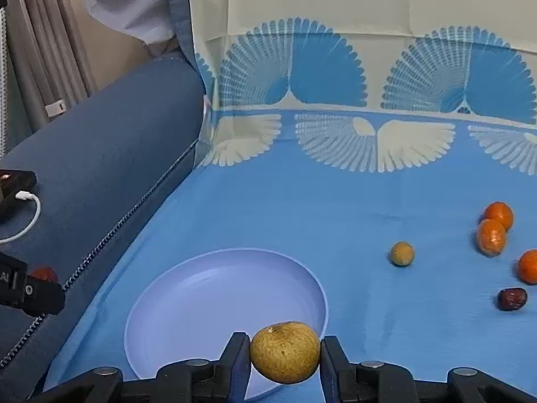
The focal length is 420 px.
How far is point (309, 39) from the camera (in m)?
0.660
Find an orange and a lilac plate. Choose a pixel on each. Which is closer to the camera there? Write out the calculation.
Orange: pixel (534, 266), depth: about 38.5 cm
Lilac plate: pixel (215, 294), depth: about 44.4 cm
Comparison: 38.5 < 44.4
Closer: orange
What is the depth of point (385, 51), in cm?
64.0
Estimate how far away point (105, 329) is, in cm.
41.8
